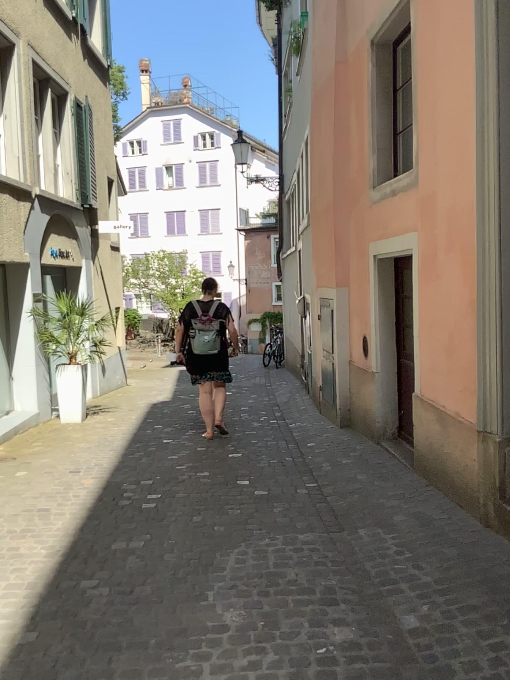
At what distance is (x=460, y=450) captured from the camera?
3.90m

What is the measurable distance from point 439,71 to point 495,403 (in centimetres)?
208

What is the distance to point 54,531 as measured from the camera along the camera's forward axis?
3.96 metres

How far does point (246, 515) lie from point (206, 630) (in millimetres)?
1479

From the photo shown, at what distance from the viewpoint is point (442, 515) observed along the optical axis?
3.85m

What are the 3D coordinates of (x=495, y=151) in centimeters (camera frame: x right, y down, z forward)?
(124, -97, 339)

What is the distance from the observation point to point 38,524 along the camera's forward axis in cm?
409

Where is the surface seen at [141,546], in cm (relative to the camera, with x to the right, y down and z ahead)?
(-63, 114, 367)

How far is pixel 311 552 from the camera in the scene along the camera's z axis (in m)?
3.53

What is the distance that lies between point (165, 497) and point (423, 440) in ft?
6.00

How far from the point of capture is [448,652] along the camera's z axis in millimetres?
2465

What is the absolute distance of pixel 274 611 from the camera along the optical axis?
2.87 m

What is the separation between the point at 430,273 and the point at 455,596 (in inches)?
84.5

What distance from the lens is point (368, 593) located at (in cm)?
301

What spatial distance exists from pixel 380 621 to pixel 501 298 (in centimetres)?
174

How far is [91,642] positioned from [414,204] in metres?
3.41

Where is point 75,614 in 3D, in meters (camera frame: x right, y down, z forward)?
(-0.77, 1.18, 2.87)

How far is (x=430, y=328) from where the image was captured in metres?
4.39
